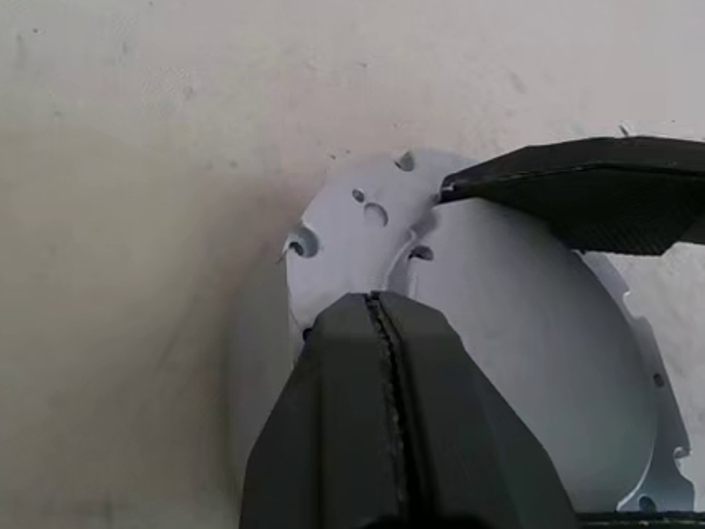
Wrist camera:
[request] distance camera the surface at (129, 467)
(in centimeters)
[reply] 10.3 cm
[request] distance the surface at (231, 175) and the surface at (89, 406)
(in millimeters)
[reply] 58 mm
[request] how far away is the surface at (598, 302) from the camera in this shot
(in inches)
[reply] 5.3 in
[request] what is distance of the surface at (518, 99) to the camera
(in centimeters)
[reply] 21.3 cm
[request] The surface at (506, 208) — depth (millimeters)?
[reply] 131 mm
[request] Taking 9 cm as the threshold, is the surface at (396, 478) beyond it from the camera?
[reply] no
